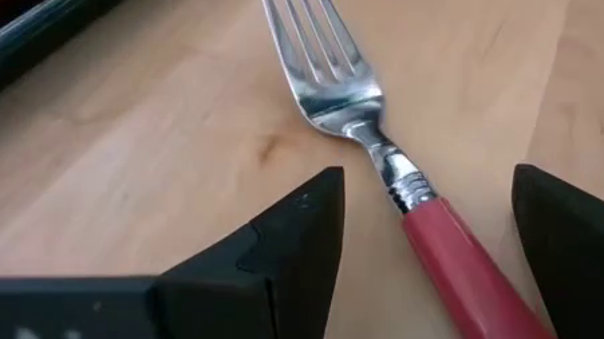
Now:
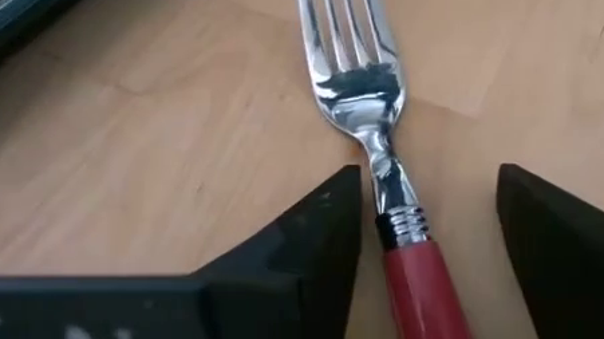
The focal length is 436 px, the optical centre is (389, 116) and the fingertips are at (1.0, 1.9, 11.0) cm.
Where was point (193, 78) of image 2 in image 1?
[133, 106]
